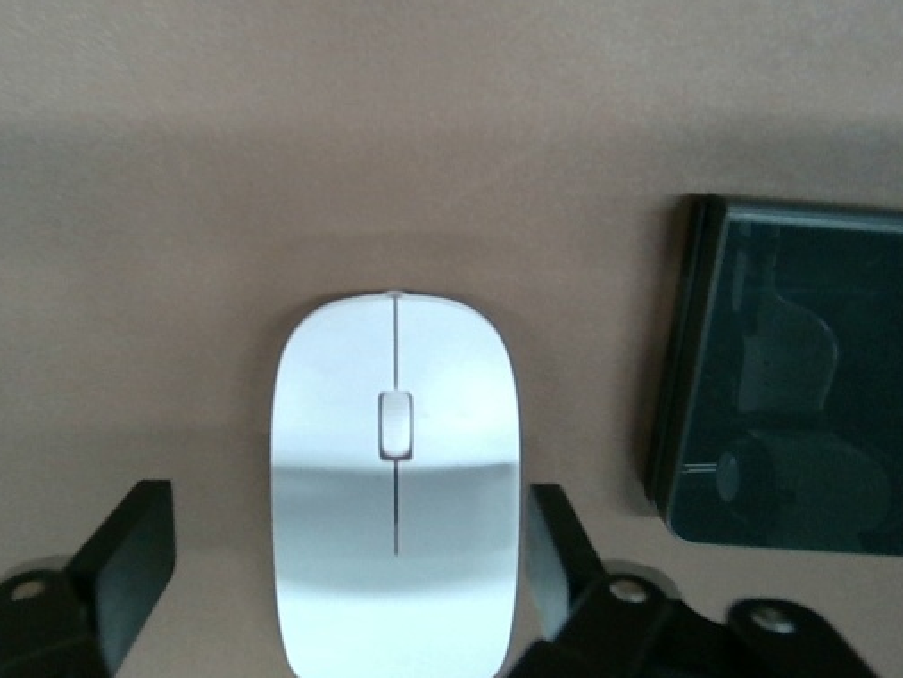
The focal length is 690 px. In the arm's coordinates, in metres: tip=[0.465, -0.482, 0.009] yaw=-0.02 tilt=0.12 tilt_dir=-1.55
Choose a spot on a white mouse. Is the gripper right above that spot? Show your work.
White mouse: at (391, 487)
Going straight down, the gripper lands at: (349, 533)
Gap right in the picture ≈ 0.010 m
Gap up in the picture ≈ 0.017 m
Picture right, in the arm's axes = (cos(yaw), sin(yaw)) = (cos(-0.02), sin(-0.02)) = (1.000, -0.020)
Picture up, in the arm's axes = (-sin(yaw), cos(yaw)) = (0.020, 1.000)
Move = gap right * picture right + gap up * picture up = 0.010 * (1.000, -0.020) + 0.017 * (0.020, 1.000) = (0.010, 0.017) m
Target = tip + move = (0.465, -0.482) + (0.010, 0.017) = (0.475, -0.465) m
Length of the move = sqrt(0.010^2 + 0.017^2) = 0.01972 m
Lined up (within 0.02 m)? 0.01972 < 0.02, so yes
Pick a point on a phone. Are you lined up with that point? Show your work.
Phone: at (807, 373)
Going straight down, the gripper lands at: (349, 533)
Gap right in the picture ≈ 0.104 m
Gap up in the picture ≈ 0.039 m
Picture right, in the arm's axes = (cos(yaw), sin(yaw)) = (cos(-0.02), sin(-0.02)) = (1.000, -0.020)
Picture up, in the arm's axes = (-sin(yaw), cos(yaw)) = (0.020, 1.000)
Move = gap right * picture right + gap up * picture up = 0.104 * (1.000, -0.020) + 0.039 * (0.020, 1.000) = (0.105, 0.037) m
Target = tip + move = (0.465, -0.482) + (0.105, 0.037) = (0.570, -0.445) m
Length of the move = sqrt(0.105^2 + 0.037^2) = 0.111 m
Lined up (within 0.02 m)? 0.111 >= 0.02, so no
